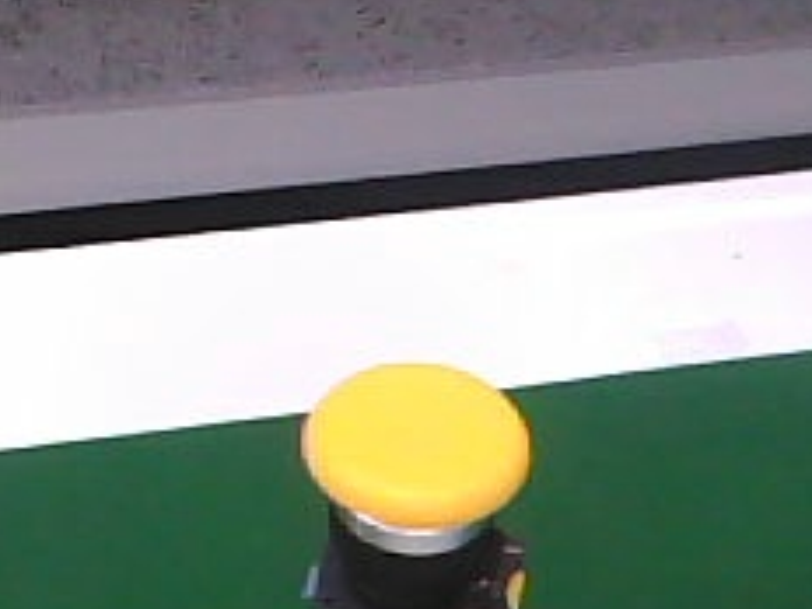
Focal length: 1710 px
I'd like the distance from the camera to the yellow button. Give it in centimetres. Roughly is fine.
28 centimetres

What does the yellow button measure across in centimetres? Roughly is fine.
4 centimetres

